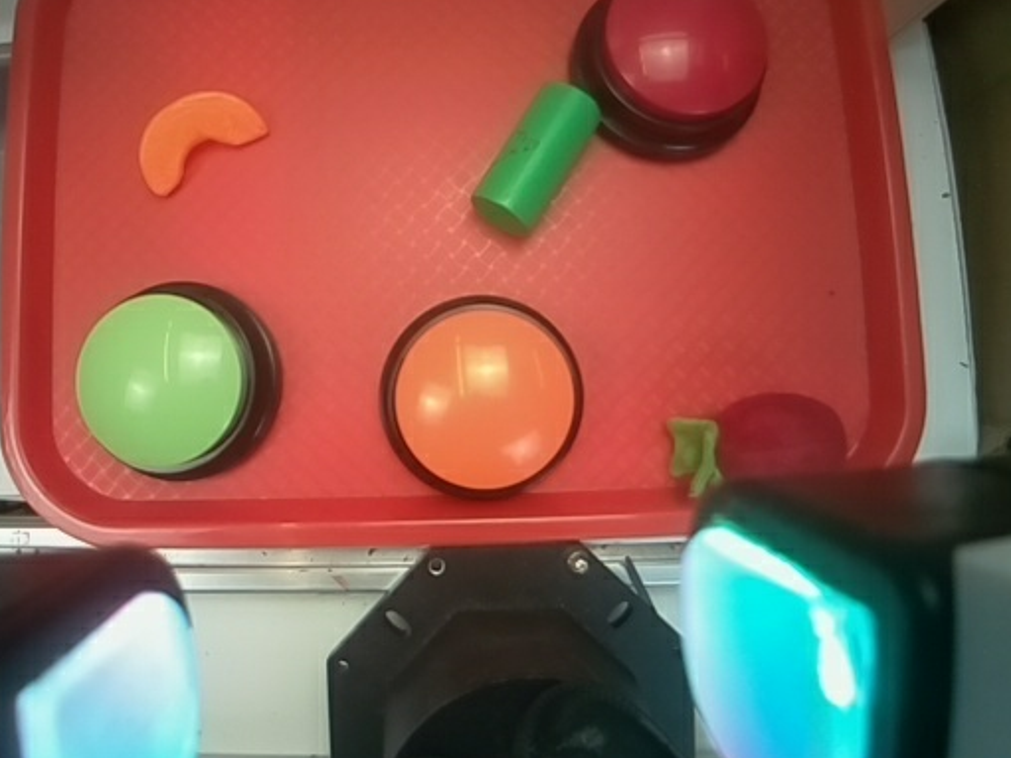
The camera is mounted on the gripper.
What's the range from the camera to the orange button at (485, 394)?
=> Approximately 26.0 cm.
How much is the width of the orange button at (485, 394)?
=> About 8.0 cm, judging by the image.
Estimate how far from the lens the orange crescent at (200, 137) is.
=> 29.8 cm.
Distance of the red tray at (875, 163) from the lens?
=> 29.5 cm, roughly.
